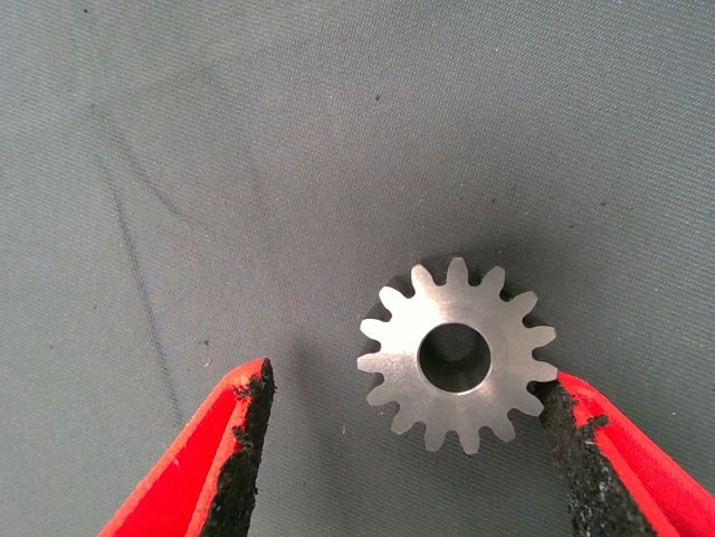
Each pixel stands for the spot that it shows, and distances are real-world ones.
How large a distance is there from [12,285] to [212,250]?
0.219 ft

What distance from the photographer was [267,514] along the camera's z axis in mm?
124

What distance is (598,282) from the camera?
0.10m

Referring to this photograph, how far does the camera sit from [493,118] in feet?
0.35

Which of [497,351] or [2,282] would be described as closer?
[497,351]

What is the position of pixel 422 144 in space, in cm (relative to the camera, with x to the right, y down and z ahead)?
(1.5, -3.2, 10.9)

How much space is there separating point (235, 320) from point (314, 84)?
0.07 meters

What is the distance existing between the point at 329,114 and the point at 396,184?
2.5 centimetres

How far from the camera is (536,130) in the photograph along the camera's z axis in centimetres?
10.5

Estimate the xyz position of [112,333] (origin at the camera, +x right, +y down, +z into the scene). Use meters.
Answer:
(-0.075, 0.018, 0.127)

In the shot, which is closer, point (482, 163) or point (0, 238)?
point (482, 163)

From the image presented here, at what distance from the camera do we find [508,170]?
10.7cm

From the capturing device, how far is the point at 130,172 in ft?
0.40

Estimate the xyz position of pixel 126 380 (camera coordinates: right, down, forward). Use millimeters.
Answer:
(-71, 32, 128)

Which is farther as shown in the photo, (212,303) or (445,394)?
(212,303)

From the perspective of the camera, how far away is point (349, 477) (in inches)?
4.68

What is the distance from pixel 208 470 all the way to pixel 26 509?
0.12m

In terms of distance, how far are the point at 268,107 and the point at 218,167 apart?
0.02 m

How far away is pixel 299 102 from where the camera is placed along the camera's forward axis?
0.11 m

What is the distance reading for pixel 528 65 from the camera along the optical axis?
0.343ft

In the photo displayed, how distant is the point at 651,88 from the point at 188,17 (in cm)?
11.9
